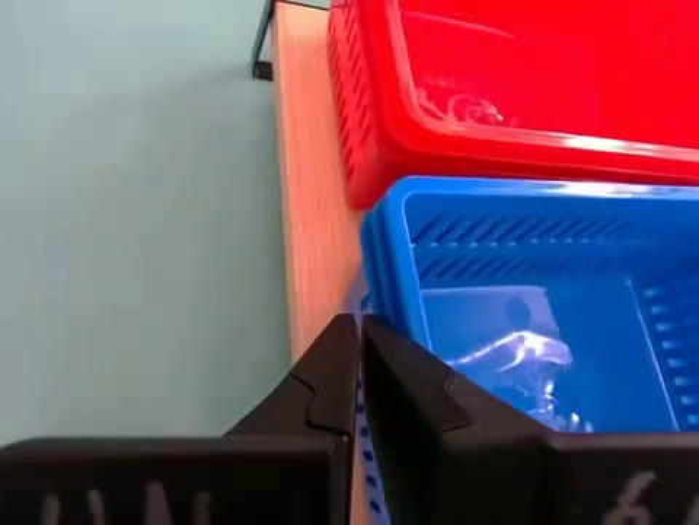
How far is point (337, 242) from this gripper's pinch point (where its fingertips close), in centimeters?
6.3

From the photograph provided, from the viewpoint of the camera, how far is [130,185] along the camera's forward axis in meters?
0.195

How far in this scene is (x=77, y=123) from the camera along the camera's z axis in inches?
7.69

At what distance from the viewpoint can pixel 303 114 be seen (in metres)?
0.183

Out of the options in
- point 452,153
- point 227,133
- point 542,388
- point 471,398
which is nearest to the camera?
point 471,398

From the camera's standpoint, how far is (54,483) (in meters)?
0.033

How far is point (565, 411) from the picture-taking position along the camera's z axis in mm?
180

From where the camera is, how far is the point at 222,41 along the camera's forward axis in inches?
9.24

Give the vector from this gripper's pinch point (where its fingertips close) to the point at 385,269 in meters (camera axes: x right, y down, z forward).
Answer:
(0.004, -0.016, 0.004)

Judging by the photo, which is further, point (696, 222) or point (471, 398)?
point (696, 222)

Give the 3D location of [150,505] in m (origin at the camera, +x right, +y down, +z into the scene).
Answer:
(-0.015, 0.018, 0.034)

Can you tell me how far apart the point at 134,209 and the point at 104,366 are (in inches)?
2.54

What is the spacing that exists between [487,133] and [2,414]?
0.605 feet

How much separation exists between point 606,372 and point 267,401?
0.171 m

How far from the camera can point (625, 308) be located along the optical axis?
20.5 centimetres

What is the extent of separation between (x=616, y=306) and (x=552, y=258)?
0.170ft

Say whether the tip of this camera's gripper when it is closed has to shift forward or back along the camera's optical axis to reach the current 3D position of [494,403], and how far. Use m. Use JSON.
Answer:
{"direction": "back", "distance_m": 0.043}

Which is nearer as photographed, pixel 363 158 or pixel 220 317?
pixel 363 158

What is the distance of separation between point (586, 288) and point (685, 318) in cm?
3.9

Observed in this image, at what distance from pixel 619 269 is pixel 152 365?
0.190 metres

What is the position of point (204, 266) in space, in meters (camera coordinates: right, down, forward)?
(-0.061, 0.001, 0.197)

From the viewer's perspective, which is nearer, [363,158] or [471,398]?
[471,398]

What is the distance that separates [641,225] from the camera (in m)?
0.164

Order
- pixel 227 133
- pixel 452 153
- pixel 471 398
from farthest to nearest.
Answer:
pixel 227 133, pixel 452 153, pixel 471 398

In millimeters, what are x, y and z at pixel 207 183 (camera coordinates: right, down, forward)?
(-64, -35, 208)

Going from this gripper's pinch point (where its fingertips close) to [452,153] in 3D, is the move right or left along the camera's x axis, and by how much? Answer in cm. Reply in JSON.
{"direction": "right", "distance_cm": 2.6}

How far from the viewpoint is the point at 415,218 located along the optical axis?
0.429 feet
